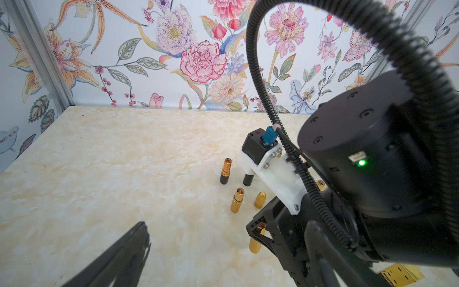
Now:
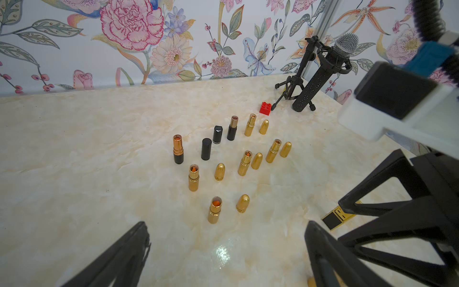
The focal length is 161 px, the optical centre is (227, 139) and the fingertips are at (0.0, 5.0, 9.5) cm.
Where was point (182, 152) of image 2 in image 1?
[228, 174]
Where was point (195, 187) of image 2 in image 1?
[236, 209]
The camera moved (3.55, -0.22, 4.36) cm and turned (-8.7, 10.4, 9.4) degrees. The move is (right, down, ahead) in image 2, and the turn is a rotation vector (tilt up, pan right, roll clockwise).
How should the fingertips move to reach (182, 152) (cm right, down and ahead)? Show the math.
Match in image 1: (228, 174)
Lens distortion: small
With the camera's turn undone = (228, 174) rotated by (8.7, -10.4, -9.4) degrees = (203, 151)
Parallax in x = 203 − 182 = 21 px
Pixels from centre = 203 − 227 = -24 px
Depth = (focal length × move right − pixels from centre × move ahead) / parallax = (161 × 3.55 − (-24) × 4.36) / 21 = (571.55 − (-104.64)) / 21 = 676.19 / 21 = 32.2 cm
Right of the camera = (x − centre x) × depth / focal length = (182 − 227) × 32.2 / 161 = -9.0 cm
Down from the camera = (y − centre y) × depth / focal length = (152 − 139) × 32.2 / 161 = 2.6 cm
Offset = (right, down, depth) − fingertips = (-9.0, 2.6, 32.2) − (0.0, 5.0, 9.5) = (-9.0, -2.4, 22.7) cm
Between the fingers? no
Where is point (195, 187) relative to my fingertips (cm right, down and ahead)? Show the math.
Match in image 1: (236, 209)
Lens distortion: small
With the camera's turn undone = (236, 209) rotated by (8.7, -10.4, -9.4) degrees = (216, 182)
Parallax in x = 216 − 195 = 21 px
Pixels from centre = 216 − 227 = -11 px
Depth = (focal length × move right − pixels from centre × move ahead) / parallax = (161 × 3.55 − (-11) × 4.36) / 21 = (571.55 − (-47.96)) / 21 = 619.51 / 21 = 29.5 cm
Right of the camera ≈ -5.8 cm
Down from the camera ≈ 8.2 cm
Offset = (right, down, depth) − fingertips = (-5.8, 8.2, 29.5) − (0.0, 5.0, 9.5) = (-5.8, 3.2, 20.0) cm
Between the fingers? no
